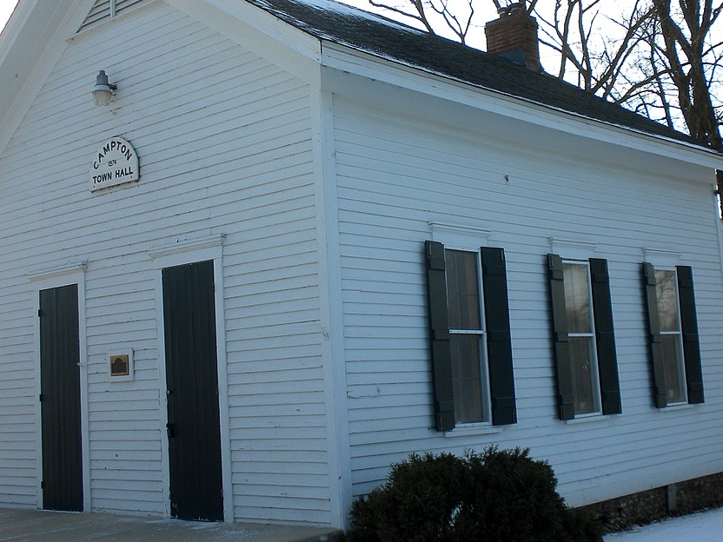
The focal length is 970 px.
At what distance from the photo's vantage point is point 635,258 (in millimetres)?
13173

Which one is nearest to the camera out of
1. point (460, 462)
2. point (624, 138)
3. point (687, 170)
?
point (460, 462)

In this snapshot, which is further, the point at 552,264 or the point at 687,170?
the point at 687,170

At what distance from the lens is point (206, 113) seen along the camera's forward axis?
9.81 metres

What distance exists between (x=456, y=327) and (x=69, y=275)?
4.58 meters

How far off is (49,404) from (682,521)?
7971 mm

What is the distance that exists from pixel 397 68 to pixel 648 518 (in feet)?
23.3

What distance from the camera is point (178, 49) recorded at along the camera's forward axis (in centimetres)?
1016

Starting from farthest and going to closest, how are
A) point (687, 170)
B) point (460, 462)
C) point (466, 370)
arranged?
point (687, 170) > point (466, 370) > point (460, 462)

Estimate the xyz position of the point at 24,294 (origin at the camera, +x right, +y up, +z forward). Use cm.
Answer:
(-417, -30, 1191)

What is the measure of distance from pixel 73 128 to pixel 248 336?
3993 mm

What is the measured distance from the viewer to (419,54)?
37.7 feet

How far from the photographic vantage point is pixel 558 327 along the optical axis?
11.3m

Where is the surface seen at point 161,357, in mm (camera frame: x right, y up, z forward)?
(-2075, -894, 10001)

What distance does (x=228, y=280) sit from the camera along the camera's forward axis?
9.41 m

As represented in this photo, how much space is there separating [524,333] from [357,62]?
4000 millimetres

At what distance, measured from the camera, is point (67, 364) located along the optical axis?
11.2 metres

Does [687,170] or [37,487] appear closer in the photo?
[37,487]

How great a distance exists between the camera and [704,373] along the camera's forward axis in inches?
560

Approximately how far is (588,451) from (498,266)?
8.82ft

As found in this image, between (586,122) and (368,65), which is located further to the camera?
(586,122)

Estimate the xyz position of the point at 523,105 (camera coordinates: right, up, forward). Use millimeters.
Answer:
(1739, 1778, 10345)

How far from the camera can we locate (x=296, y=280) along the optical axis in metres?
8.78
